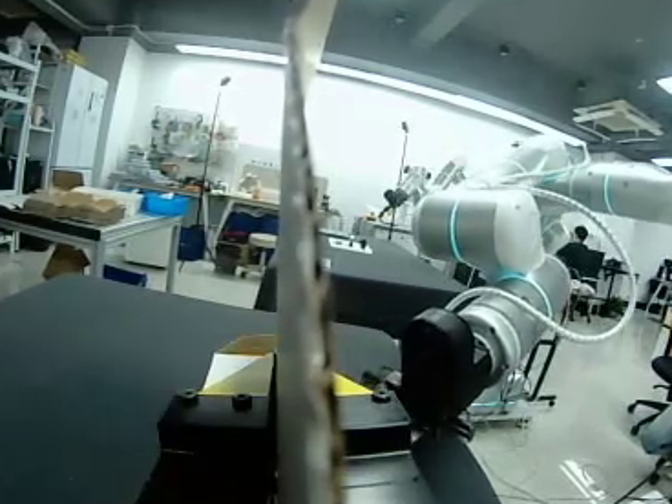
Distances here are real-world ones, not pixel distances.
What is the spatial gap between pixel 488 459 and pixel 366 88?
176.97 inches

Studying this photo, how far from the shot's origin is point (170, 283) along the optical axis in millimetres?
2226

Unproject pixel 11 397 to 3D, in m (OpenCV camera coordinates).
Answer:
(-0.330, 0.165, 0.274)

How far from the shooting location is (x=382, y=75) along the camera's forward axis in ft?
14.772

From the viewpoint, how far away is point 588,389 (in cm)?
229.8

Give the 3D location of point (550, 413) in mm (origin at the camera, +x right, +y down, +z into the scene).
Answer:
(1351, 1006, 1961)

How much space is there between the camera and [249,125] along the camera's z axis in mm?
4539

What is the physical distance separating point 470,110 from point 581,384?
396.4 centimetres

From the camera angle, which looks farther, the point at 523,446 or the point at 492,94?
the point at 492,94

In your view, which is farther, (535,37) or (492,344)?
(535,37)

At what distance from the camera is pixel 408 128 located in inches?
145.93

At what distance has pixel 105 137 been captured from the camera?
3697 mm

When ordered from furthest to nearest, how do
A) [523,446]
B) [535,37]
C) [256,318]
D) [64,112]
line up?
[535,37] > [64,112] > [523,446] > [256,318]

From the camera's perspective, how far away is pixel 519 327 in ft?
1.297

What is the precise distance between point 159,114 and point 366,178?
280.7 cm

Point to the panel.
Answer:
[304, 302]

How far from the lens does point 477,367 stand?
0.353m

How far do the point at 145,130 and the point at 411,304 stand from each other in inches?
175.07
